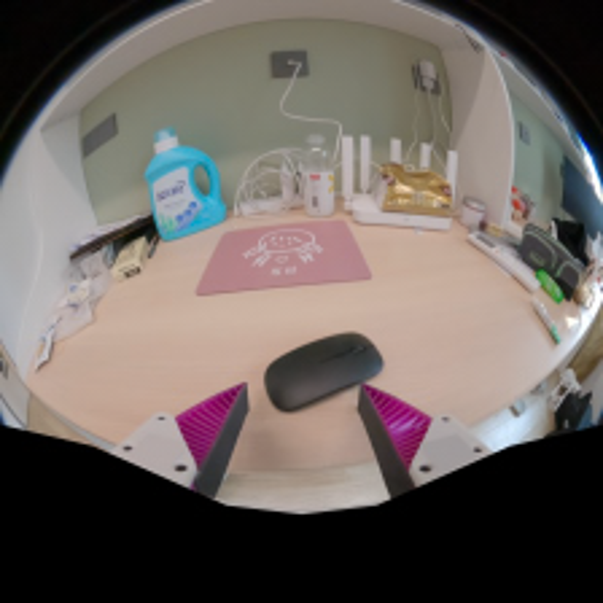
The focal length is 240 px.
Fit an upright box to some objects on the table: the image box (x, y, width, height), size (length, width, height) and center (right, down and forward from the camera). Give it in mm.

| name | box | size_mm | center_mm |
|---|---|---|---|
| black computer mouse | [264, 334, 118, 78] | [107, 48, 22] | [19, 64, 209] |

